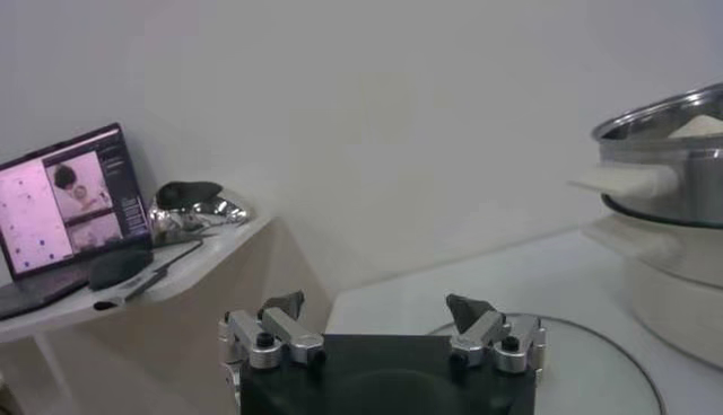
Looking at this photo, what's the depth of point 306,37? (Unit: inches)
Answer:
25.7
What's the camera depth reading for point 92,62? (Unit: inches)
Answer:
27.5
When you look at this picture and think about how far things are from the camera, which would you say is nearer, point 578,358 or point 22,133?
Answer:
point 578,358
Camera distance of point 372,157? (Unit: inches)
Answer:
27.3
depth of point 679,326
(Unit: inches)
Answer:
13.6
Give the depth of point 450,165 relative to the camera. (Unit: inches)
Answer:
27.0
